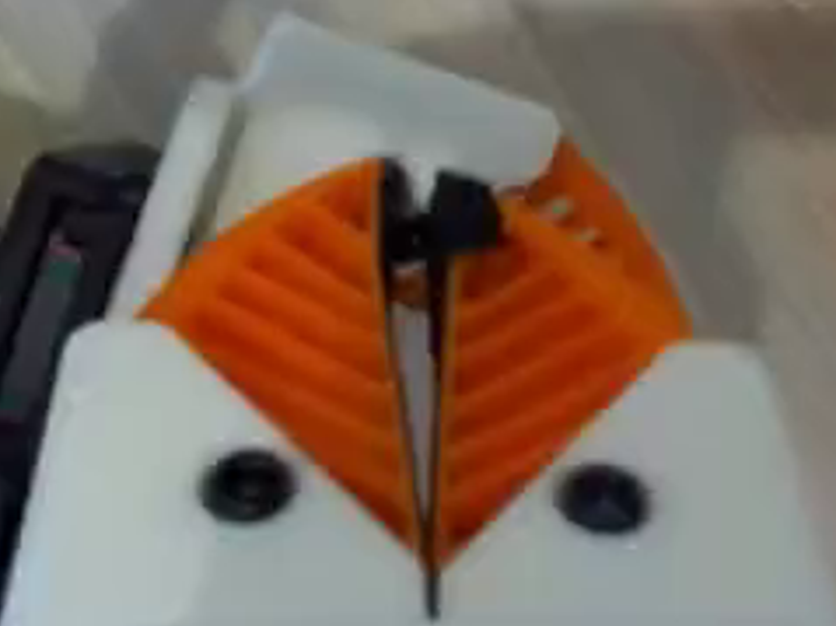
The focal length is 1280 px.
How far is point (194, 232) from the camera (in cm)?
19.9
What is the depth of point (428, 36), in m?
0.388
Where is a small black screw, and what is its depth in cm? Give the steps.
Pixel: (250, 487)
Edge pixels: (216, 517), (278, 455)
Size in pixels = sqrt((278 - 216)^2 + (517 - 455)^2) = 88 px
Physical size: about 1.0 cm
Depth = focal length * physical size / size in pixels = 1280 * 1.0 / 88 = 14.5 cm
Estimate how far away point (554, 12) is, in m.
0.384
